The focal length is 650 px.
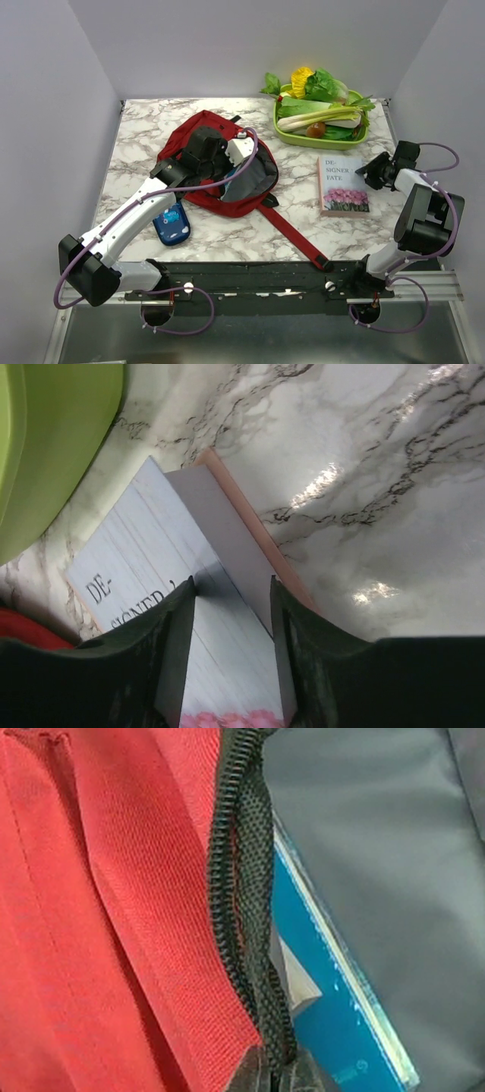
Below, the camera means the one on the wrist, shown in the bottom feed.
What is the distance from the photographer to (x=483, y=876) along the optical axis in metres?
0.31

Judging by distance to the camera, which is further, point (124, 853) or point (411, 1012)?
point (411, 1012)

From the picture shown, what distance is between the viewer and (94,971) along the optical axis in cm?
26.7

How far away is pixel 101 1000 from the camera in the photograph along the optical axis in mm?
267

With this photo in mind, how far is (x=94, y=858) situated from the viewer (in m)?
0.26

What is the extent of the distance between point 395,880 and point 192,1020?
0.503 ft

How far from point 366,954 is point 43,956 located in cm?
16.1

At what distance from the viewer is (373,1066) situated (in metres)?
0.31

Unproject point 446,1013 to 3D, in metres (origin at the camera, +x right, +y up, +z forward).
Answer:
(0.104, -0.053, 0.319)

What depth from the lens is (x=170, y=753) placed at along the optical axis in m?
0.27

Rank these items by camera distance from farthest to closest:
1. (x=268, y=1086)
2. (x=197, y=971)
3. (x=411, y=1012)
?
1. (x=411, y=1012)
2. (x=197, y=971)
3. (x=268, y=1086)

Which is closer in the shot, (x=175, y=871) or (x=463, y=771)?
(x=175, y=871)

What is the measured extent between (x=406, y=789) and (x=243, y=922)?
227 millimetres

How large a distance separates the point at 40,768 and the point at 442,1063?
9.17 inches

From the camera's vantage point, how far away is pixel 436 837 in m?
0.32

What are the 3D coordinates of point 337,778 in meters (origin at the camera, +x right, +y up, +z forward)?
(0.051, 0.070, 0.352)

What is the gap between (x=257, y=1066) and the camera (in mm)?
126

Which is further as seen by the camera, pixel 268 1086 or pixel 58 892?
pixel 58 892

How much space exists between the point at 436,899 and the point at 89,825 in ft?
0.56

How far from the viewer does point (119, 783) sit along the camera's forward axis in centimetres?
26.5

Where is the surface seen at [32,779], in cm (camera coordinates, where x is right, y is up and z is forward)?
(-8.7, 5.3, 28.5)

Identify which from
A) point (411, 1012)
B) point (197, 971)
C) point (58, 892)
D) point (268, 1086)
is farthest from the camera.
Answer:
point (411, 1012)

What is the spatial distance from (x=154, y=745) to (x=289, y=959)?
12.3cm
